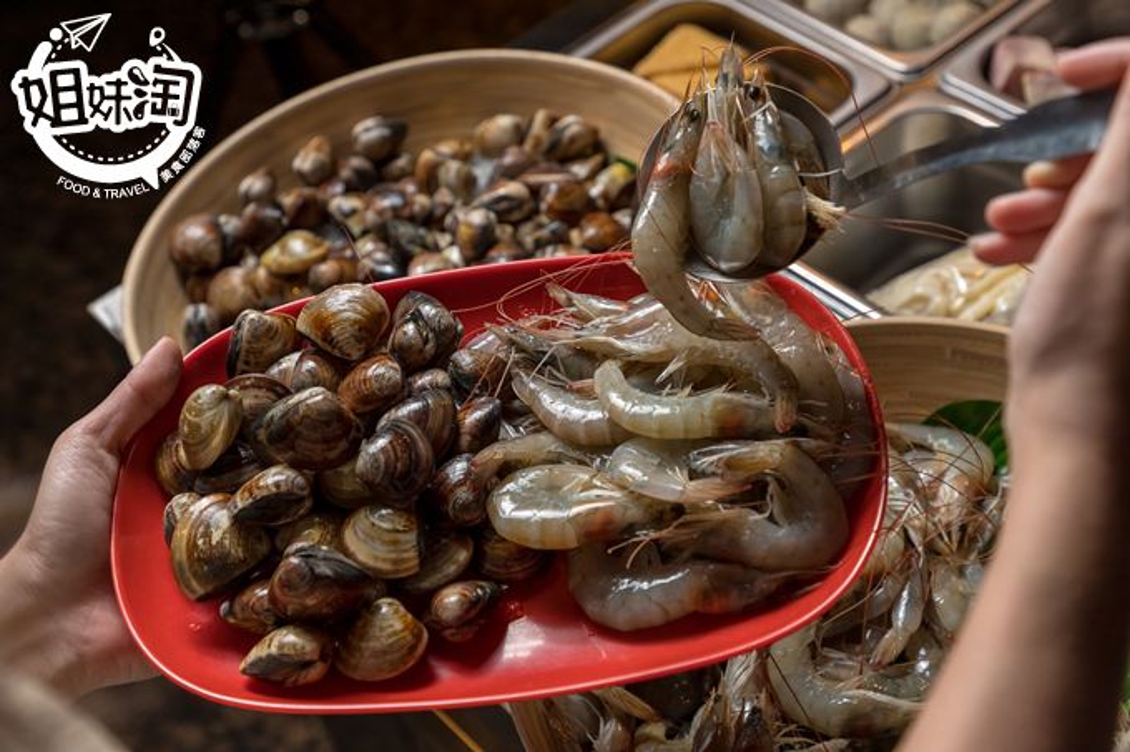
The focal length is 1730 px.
Q1. Which is the far one, the bamboo steamer basket @ (393, 95) or the single shrimp @ (675, 228)? Tell me briefly.
A1. It's the bamboo steamer basket.

Q2. What's the distance between the stainless steel spoon @ (926, 161) and the single shrimp @ (675, 228) (metres)? Tell me briefly.
A2. The distance is about 0.092 m.

Q3. Guess how far the red oval plate @ (524, 615) is from the lens. Report lengths in metres. Tell me briefly.
A3. About 0.626 m from the camera.

